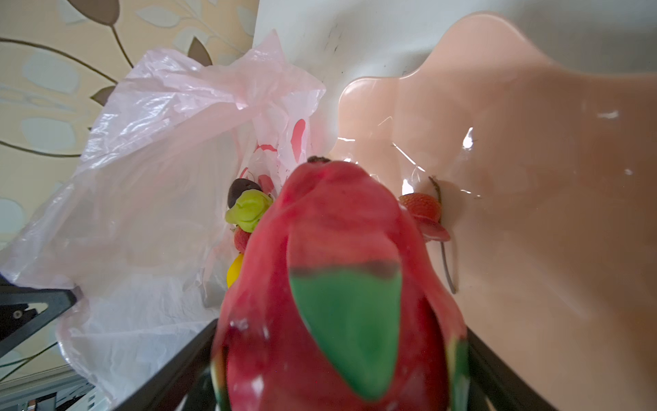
Out of the point at (x=70, y=217) and the point at (x=349, y=52), which is closer in? Answer in JSON.

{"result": "point at (x=70, y=217)"}

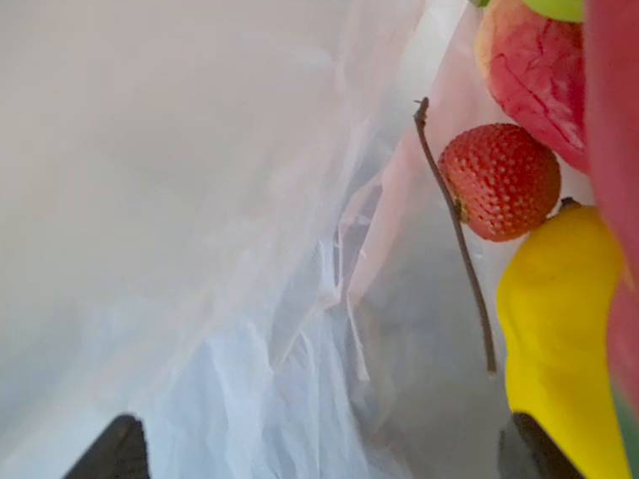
Out of the point at (x=556, y=240) and the point at (x=292, y=373), which is closer in? Answer in JSON.

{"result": "point at (x=556, y=240)"}

